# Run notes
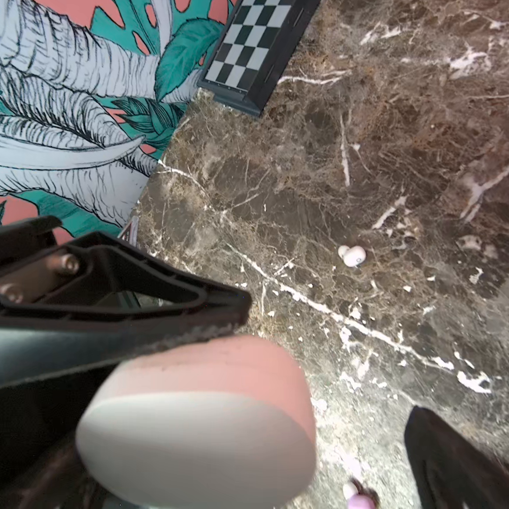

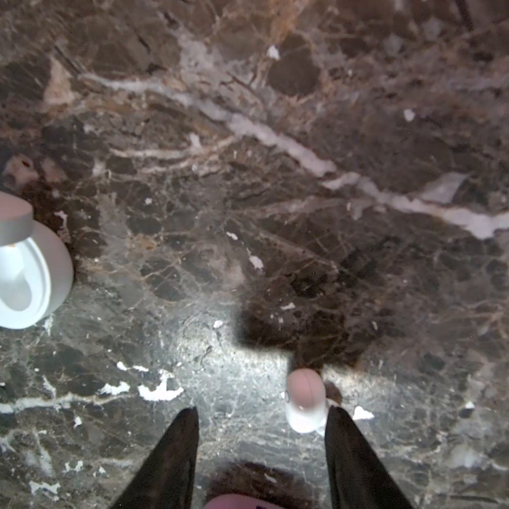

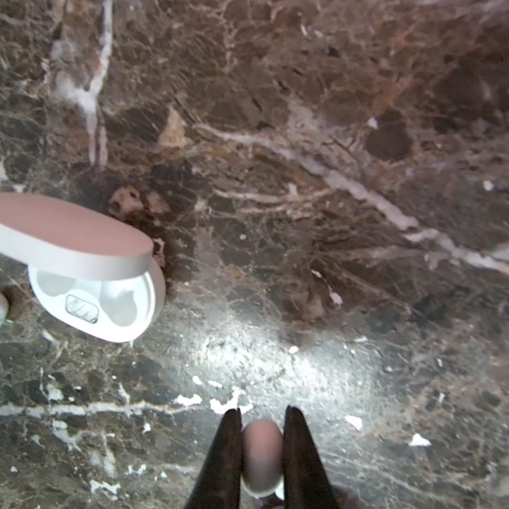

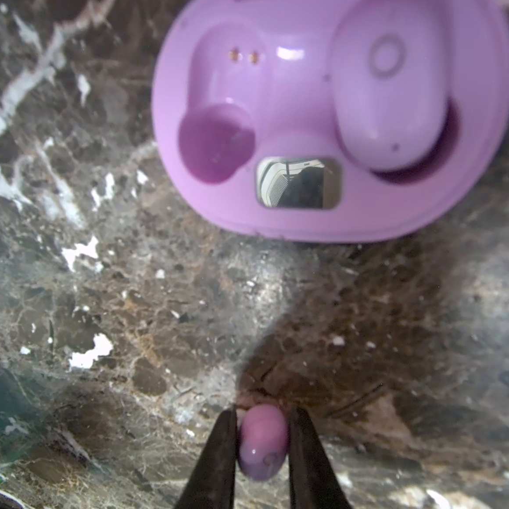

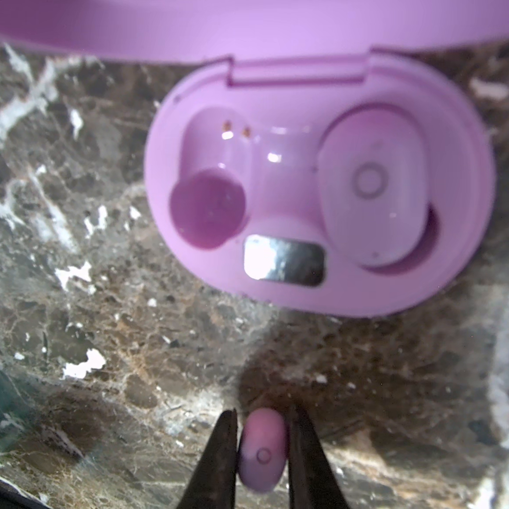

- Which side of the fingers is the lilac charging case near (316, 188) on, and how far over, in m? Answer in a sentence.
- That's 0.010 m to the right.
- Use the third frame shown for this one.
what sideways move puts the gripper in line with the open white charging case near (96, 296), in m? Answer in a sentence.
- I'd say 0.066 m to the left.
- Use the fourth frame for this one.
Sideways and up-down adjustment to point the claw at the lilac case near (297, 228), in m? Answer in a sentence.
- I'd say 0.008 m to the right and 0.066 m up.
